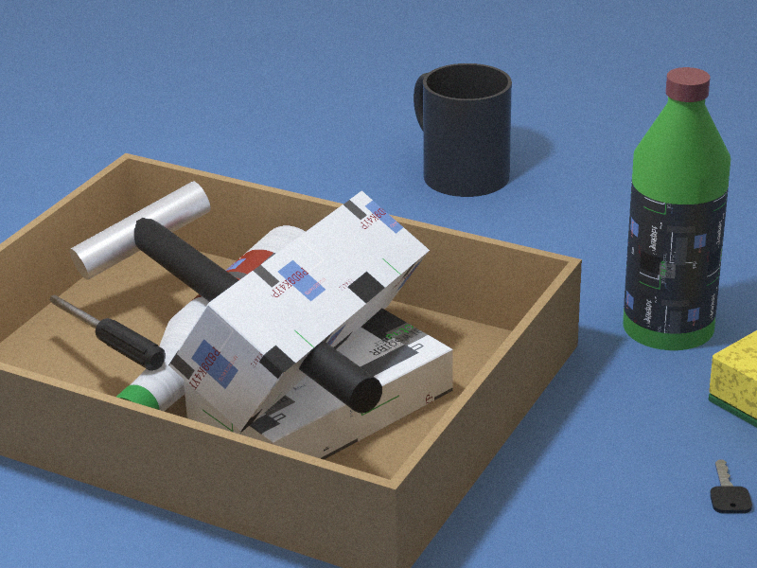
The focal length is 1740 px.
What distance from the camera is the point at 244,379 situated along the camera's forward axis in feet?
3.680

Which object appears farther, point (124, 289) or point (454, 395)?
point (124, 289)

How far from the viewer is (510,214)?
147.9 centimetres

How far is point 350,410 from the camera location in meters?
1.182

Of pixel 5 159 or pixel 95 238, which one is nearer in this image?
pixel 95 238

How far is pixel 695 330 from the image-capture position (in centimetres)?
129.1

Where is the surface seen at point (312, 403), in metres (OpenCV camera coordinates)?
(-0.045, 0.081, 1.177)

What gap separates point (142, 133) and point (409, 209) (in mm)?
293

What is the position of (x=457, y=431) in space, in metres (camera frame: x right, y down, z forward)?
(0.051, 0.094, 1.112)

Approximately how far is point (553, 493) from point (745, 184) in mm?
475

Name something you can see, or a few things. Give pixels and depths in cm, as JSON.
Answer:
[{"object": "hammer", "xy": [209, 280], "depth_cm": 123.0}, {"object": "bottle", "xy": [677, 221], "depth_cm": 123.9}]

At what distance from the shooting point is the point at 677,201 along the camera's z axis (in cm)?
123.1

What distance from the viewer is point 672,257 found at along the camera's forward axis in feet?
4.117

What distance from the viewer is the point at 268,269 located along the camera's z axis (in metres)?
1.162

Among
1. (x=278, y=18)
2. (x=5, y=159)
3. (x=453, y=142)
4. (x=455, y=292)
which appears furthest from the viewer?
(x=278, y=18)

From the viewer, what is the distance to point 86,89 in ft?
5.615

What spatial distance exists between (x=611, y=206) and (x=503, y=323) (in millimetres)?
221

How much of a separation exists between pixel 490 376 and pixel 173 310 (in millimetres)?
315
